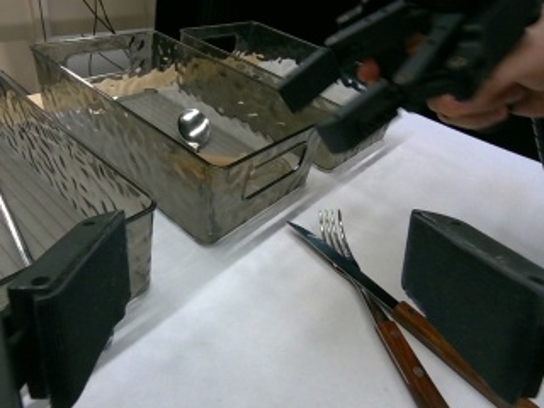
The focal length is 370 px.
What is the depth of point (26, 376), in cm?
6.6
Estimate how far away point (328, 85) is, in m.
0.240
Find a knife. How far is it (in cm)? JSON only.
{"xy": [408, 318], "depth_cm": 25.6}
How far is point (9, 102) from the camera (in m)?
0.302
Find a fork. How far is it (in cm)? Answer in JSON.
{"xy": [419, 373], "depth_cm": 22.4}
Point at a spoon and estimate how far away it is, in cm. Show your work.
Location: (194, 123)
Edges: (181, 114), (206, 139)
Size in pixels = √((206 - 181)² + (139 - 114)²) = 35 px
Physical size ≈ 3.8 cm
Distance = focal length · physical size / size in pixels = 370 · 3.8 / 35 = 40.2 cm
